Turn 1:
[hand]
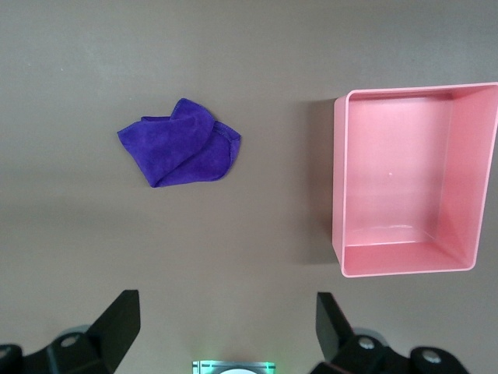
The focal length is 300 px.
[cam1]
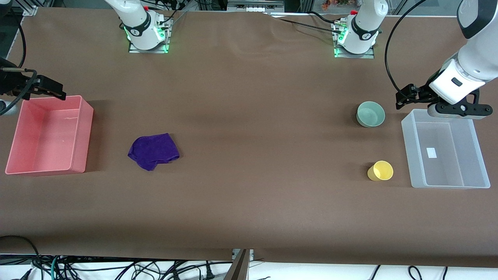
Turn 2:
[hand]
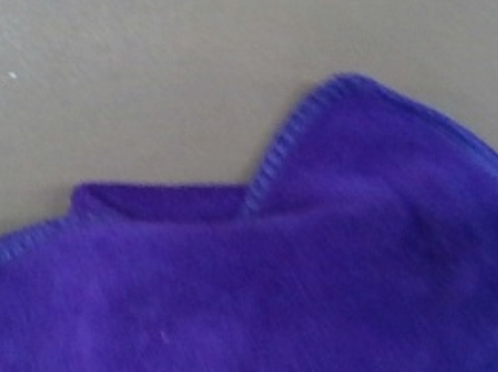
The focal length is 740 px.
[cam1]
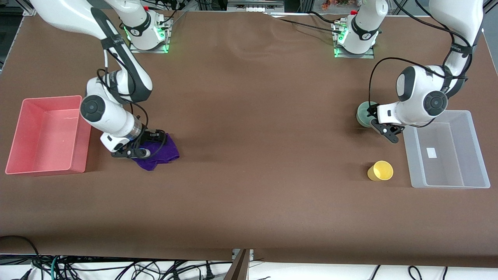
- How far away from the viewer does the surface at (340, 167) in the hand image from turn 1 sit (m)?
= 0.517
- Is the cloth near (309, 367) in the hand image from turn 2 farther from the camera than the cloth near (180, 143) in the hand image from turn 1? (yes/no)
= No
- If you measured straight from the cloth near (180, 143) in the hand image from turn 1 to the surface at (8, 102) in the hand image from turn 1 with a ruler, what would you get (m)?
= 0.331
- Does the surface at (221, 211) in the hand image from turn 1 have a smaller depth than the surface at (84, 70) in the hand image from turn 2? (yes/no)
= No
